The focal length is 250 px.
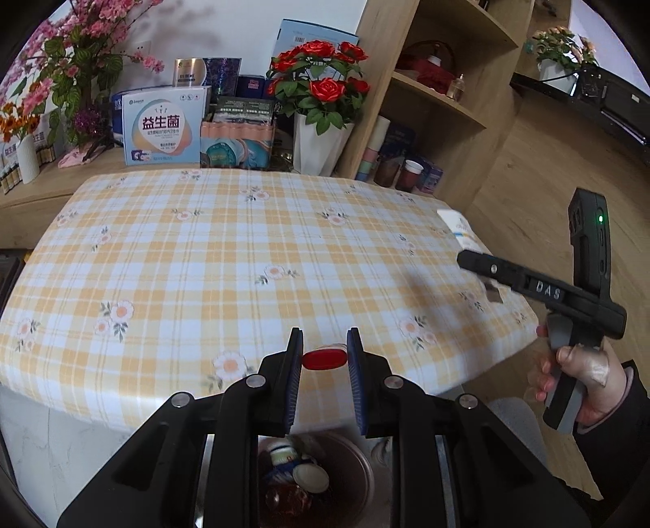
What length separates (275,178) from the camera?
0.598 metres

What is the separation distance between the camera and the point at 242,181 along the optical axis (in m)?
0.553

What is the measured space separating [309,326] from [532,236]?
785mm

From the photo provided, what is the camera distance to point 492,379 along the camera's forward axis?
2.358 feet

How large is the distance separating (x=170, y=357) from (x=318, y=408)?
18.2 centimetres

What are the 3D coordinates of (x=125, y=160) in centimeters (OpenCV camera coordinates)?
(-61.9, -34.4, 54.3)

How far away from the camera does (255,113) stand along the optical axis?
62.9 centimetres

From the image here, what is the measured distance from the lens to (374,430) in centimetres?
6.2

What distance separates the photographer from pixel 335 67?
0.433m

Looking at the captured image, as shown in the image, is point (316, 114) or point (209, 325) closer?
point (209, 325)

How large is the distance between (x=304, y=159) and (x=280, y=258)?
40.4cm

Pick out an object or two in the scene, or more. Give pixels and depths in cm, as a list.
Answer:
- trash bin [358, 467]: 40.1 cm

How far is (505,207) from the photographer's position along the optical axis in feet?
2.314

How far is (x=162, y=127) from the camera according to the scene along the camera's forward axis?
51.7cm

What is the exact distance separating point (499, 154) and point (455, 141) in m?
0.181

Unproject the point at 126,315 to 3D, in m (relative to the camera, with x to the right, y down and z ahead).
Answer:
(-0.262, 0.060, 0.252)

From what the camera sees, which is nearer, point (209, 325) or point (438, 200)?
point (209, 325)

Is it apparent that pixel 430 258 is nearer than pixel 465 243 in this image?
No
